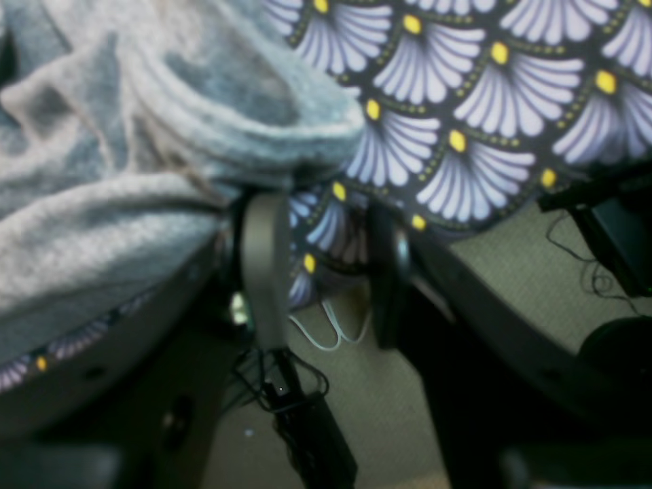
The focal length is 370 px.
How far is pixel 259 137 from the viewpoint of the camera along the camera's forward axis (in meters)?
0.104

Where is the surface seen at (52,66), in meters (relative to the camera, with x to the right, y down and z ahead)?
(-0.088, -0.057, 0.119)

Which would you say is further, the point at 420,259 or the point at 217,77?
the point at 217,77

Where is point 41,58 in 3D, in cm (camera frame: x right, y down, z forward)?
(-9.5, -6.2, 12.3)

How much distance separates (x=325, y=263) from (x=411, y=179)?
1.50 inches

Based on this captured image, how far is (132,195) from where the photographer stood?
113 mm

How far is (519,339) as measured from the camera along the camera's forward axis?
0.063m

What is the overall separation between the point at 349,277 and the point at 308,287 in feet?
0.048

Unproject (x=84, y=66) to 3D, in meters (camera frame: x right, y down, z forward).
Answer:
(-0.076, -0.056, 0.116)

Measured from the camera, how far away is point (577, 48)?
0.337 feet

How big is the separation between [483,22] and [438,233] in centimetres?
6.3

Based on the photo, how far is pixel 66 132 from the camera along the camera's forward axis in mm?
122

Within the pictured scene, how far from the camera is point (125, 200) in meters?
0.114

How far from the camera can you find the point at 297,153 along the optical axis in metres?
0.104

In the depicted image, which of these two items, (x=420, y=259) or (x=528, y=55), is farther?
(x=528, y=55)

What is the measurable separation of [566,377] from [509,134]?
0.248 ft

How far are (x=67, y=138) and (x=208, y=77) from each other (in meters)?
0.053

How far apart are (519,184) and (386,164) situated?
0.039 m

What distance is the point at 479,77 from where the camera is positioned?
4.30 inches

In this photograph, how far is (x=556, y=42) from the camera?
0.341ft

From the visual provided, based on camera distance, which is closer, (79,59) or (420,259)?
(420,259)
